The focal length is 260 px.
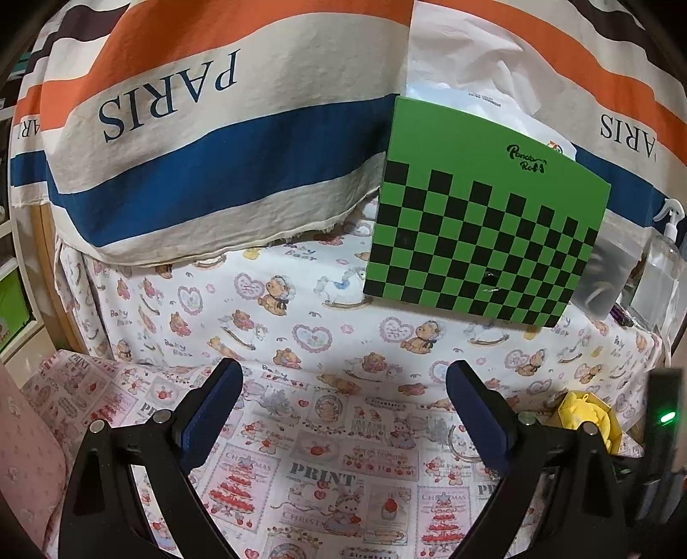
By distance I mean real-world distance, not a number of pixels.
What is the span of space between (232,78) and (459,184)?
17.1 centimetres

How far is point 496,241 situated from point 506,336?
105 millimetres

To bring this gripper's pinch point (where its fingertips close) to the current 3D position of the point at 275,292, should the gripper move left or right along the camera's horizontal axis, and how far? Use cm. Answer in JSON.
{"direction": "left", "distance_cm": 5.6}

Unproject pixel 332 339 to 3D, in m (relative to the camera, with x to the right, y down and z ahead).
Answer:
(-0.008, 0.046, 0.230)

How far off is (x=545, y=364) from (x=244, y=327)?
1.042 ft

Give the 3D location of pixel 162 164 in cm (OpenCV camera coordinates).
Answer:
(-14.3, -9.8, 15.8)

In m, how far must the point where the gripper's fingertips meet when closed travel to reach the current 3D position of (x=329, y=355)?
0.113

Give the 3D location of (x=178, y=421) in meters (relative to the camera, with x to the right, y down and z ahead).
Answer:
(-0.052, 0.042, 0.064)

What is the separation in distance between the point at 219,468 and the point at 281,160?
0.255 metres

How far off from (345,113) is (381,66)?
54 mm

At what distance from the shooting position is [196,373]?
0.256m

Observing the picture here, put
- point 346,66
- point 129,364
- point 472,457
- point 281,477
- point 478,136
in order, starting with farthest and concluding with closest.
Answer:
1. point 129,364
2. point 472,457
3. point 281,477
4. point 346,66
5. point 478,136

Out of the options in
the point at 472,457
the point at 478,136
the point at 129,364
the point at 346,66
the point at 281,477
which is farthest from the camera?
the point at 129,364

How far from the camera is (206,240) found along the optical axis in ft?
0.660

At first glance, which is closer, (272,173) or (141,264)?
(272,173)

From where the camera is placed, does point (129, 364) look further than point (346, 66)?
Yes

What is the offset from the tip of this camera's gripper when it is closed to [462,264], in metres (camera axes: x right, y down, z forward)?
(0.080, -0.050, 0.030)

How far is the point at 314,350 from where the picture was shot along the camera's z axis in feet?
0.787

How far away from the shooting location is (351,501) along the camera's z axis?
0.159 metres

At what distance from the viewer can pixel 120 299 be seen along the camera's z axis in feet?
0.920

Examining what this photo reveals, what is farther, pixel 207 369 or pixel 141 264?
pixel 207 369

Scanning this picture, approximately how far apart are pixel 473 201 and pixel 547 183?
5.7cm

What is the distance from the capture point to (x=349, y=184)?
0.727 ft

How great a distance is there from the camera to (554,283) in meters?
0.153

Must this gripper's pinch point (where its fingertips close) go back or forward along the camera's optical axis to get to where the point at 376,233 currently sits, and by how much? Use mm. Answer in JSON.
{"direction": "forward", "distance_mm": 30}

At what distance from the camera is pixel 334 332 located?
0.226m

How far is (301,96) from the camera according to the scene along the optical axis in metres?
0.147
